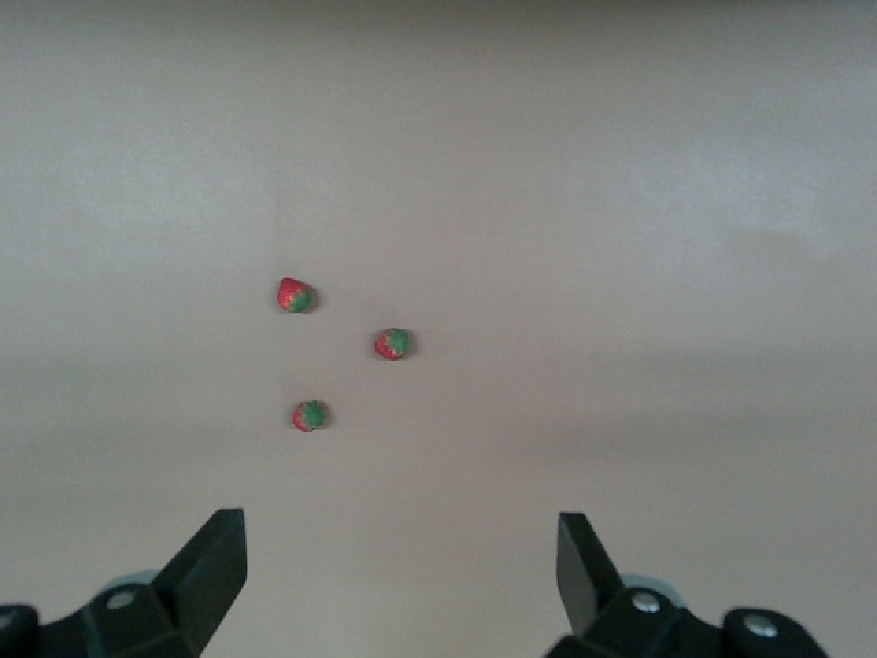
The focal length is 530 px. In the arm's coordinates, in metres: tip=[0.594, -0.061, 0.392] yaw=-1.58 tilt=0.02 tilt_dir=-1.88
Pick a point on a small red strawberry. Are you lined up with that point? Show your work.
Small red strawberry: pixel (293, 294)
Going straight down, the gripper lands at: (422, 343)
Offset right in the image ≈ -0.125 m
Offset up in the image ≈ 0.054 m
Image right, in the arm's axes = (cos(yaw), sin(yaw)) = (cos(-1.58), sin(-1.58)) = (-0.009, -1.000)
Image up, in the arm's axes = (-sin(yaw), cos(yaw)) = (1.000, -0.009)
Move = offset right × image right + offset up × image up = -0.125 × (-0.009, -1.000) + 0.054 × (1.000, -0.009) = (0.055, 0.125) m
Target = tip + move = (0.594, -0.061) + (0.055, 0.125) = (0.649, 0.064) m
Distance to move = √(0.055² + 0.125²) = 0.137 m
Lined up (within 0.02 m)? 0.137 ≥ 0.02, so no
